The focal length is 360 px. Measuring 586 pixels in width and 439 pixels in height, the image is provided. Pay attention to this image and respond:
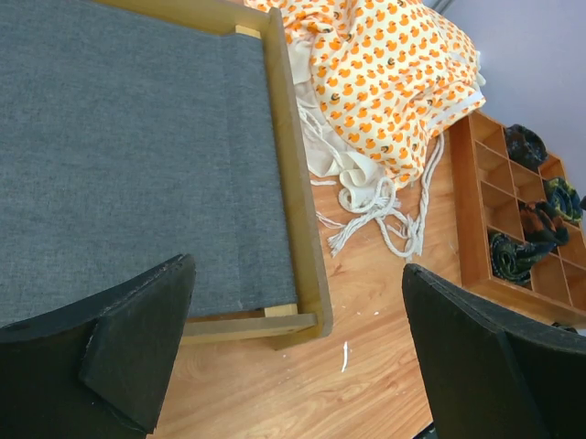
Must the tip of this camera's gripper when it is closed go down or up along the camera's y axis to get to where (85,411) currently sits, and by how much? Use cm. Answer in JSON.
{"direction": "down", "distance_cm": 2.2}

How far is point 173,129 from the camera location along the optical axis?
34.4 centimetres

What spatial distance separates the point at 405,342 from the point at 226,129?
12.94 inches

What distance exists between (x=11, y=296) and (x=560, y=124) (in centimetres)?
90.7

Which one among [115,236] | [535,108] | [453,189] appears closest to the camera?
[115,236]

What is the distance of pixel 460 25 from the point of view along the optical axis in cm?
84.1

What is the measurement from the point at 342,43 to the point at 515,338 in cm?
49.1

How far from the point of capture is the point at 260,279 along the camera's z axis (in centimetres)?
30.8

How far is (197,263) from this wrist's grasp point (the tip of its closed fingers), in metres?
0.176

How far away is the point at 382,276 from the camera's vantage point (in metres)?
0.469

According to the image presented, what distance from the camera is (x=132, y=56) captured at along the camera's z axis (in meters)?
0.358

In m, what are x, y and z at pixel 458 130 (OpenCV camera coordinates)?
(0.294, -0.170, 0.653)

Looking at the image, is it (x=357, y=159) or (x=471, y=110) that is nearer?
(x=357, y=159)

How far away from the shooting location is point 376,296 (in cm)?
45.2

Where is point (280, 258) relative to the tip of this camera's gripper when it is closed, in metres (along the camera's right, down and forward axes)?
(-0.015, 0.013, 0.172)

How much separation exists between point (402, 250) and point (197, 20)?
0.389 meters

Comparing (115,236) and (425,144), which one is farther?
(425,144)

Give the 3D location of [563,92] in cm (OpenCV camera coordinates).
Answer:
(52.8, -26.0, 70.4)

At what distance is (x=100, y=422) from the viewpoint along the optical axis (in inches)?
3.25

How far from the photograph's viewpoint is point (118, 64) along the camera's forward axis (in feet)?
1.140

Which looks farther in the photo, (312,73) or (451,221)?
(451,221)

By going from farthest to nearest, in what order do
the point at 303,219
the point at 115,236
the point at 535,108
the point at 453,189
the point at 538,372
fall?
the point at 535,108 → the point at 453,189 → the point at 303,219 → the point at 115,236 → the point at 538,372

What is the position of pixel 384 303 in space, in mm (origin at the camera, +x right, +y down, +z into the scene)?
(108, 102, 453)

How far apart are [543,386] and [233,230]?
283mm

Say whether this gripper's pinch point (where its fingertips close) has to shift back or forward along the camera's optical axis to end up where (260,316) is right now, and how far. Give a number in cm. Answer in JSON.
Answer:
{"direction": "forward", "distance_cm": 15.1}

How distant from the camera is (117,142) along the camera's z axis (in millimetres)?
315

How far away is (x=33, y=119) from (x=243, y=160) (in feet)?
0.584
